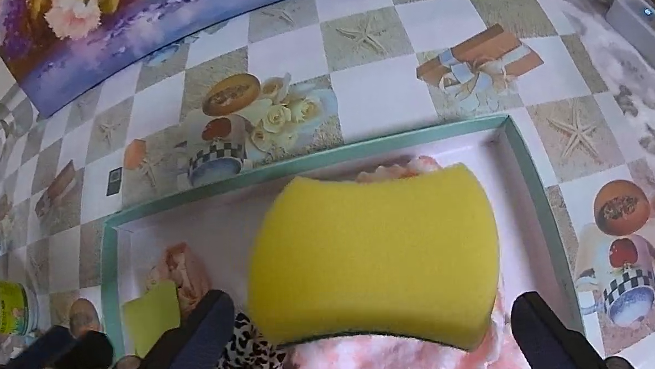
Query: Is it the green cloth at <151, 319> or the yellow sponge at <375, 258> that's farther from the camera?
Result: the green cloth
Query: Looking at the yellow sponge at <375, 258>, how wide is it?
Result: about 6.3 cm
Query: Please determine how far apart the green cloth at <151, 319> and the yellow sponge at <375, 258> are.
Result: about 14.5 cm
